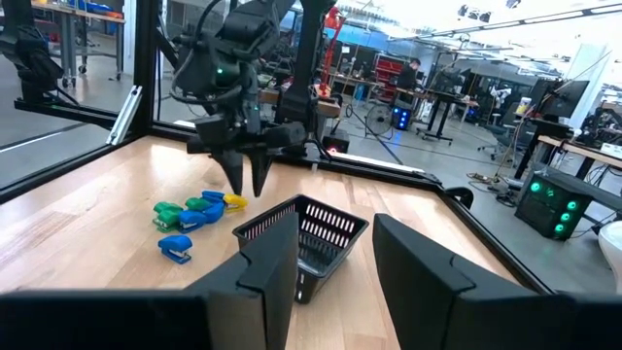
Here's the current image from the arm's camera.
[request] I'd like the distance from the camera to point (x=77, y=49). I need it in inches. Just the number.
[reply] 145.7
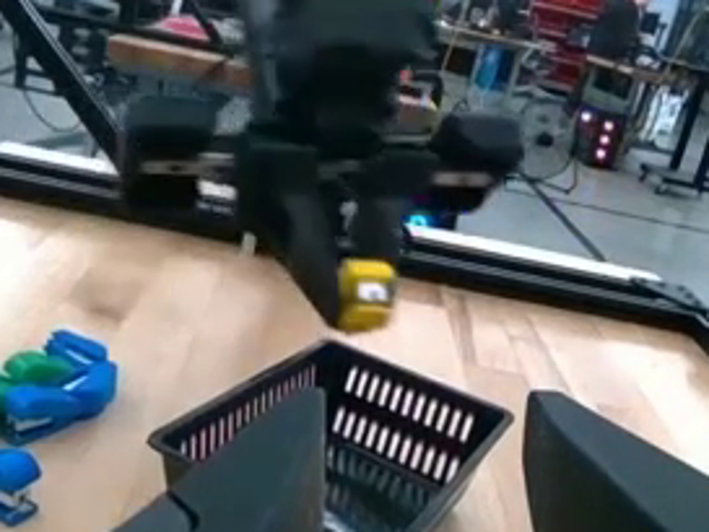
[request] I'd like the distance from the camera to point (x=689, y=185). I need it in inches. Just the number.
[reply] 187.7
